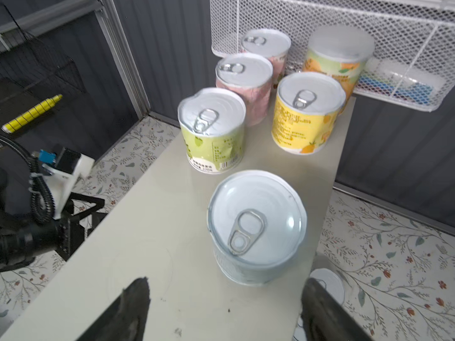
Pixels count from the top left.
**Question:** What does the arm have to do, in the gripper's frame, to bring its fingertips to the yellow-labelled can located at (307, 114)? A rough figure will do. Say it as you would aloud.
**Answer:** Four inches to the right, then one inch up, then six inches forward

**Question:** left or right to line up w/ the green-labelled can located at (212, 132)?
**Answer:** Left

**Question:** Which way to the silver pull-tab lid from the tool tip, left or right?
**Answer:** Right

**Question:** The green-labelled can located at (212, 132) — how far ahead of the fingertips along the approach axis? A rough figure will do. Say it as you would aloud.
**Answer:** Six inches

